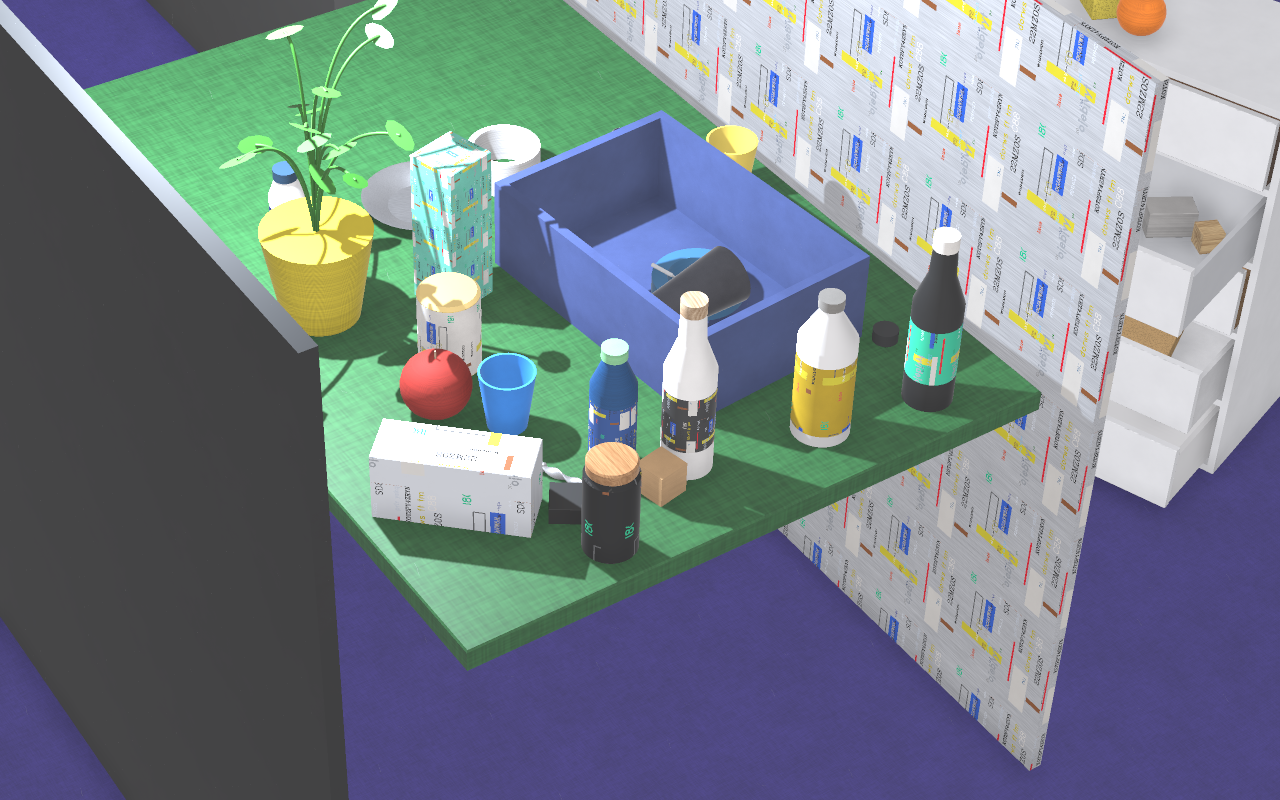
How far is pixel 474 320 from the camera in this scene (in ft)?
9.674

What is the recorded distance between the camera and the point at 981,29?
3.009 metres

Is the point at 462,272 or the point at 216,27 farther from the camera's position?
the point at 216,27

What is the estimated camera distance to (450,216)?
299.1 centimetres

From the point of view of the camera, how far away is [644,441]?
2922 millimetres

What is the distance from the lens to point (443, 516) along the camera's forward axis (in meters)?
2.794

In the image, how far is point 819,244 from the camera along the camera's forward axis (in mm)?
3049

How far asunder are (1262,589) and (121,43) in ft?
7.686

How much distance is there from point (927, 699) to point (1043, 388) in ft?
2.023

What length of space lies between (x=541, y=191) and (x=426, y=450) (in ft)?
1.619

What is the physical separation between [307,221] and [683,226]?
1.613ft

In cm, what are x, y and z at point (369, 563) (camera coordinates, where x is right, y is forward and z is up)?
(-39.4, 376.6, -23.8)

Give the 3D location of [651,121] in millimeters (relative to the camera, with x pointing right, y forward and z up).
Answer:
(14, 3202, 345)

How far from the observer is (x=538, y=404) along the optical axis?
2.966 metres

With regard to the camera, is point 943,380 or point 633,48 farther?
point 633,48

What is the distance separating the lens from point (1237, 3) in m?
3.774

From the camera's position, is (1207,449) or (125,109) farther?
(1207,449)

